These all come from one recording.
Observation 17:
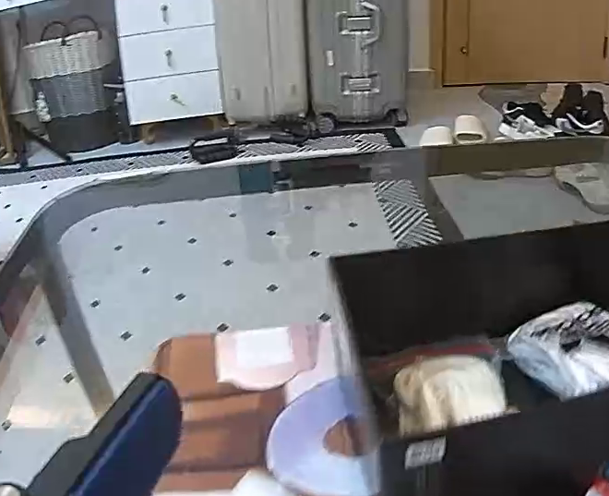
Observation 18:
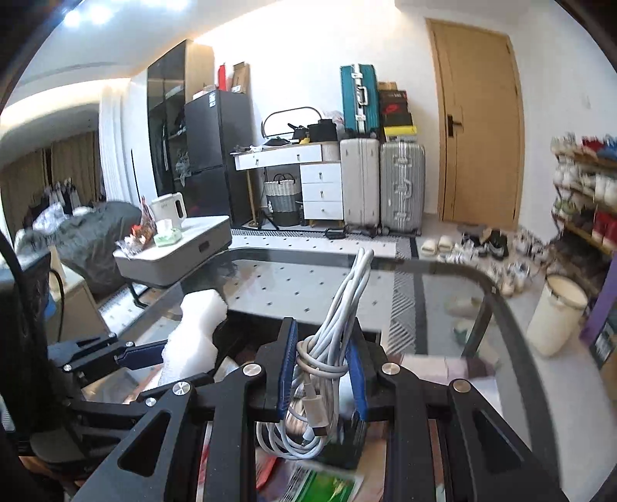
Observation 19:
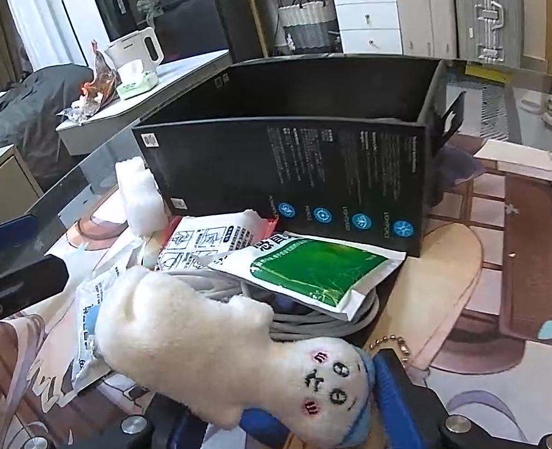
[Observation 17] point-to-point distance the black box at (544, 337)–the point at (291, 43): 1.718m
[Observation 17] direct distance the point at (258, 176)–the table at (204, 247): 0.147m
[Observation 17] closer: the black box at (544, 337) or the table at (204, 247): The black box
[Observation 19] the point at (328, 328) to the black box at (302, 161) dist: 0.079m
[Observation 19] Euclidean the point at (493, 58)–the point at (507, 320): 1.811m
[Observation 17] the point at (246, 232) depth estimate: 0.478m
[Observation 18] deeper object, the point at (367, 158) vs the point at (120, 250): The point at (367, 158)
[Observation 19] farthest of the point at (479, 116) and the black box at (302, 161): The point at (479, 116)
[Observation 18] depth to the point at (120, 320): 1.020m
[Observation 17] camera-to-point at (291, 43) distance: 1.812m
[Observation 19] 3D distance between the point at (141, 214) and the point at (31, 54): 3.726m
